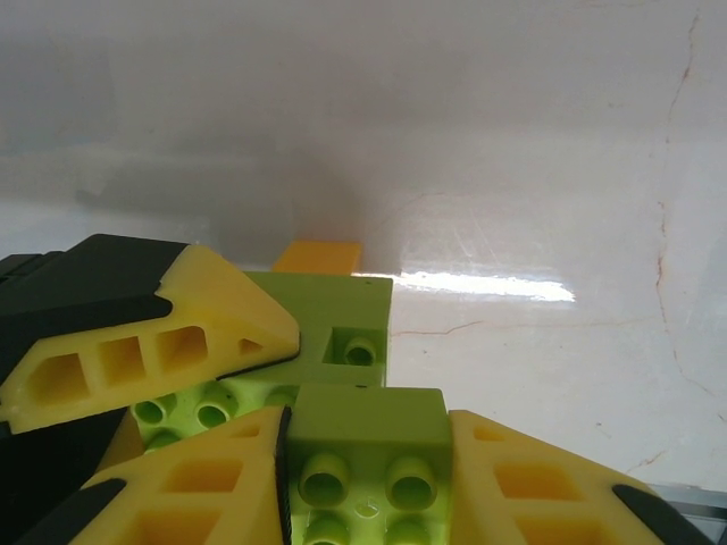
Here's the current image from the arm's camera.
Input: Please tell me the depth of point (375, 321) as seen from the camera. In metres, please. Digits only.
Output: 0.128
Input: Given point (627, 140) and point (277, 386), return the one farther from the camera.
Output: point (627, 140)
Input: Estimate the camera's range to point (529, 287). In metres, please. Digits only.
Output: 0.199
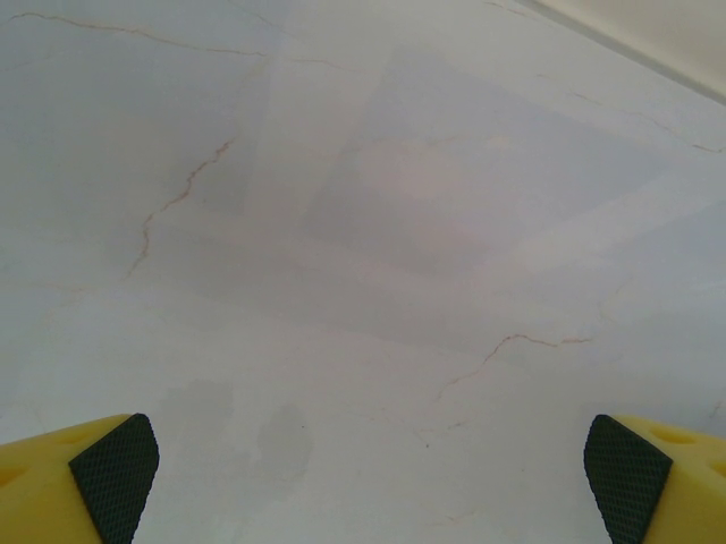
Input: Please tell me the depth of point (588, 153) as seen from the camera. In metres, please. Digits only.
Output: 0.357
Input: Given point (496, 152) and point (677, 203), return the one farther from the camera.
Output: point (677, 203)
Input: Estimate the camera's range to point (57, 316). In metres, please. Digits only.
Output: 0.205
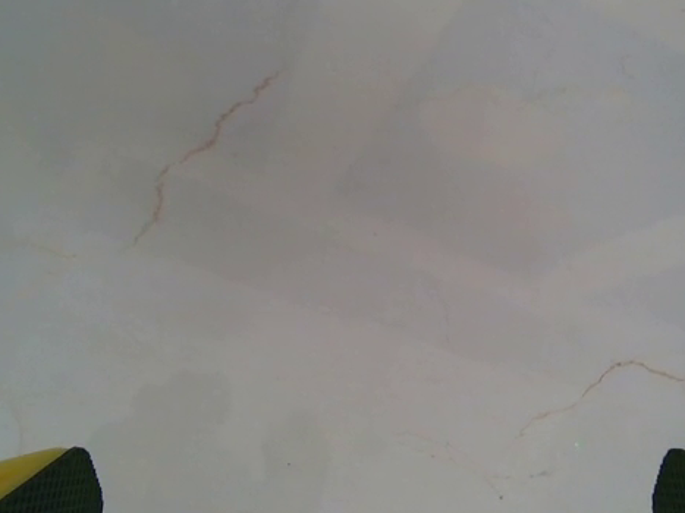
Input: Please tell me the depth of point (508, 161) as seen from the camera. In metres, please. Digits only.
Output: 0.279
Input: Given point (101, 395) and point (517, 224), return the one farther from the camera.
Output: point (517, 224)
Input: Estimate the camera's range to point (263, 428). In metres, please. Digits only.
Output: 0.221
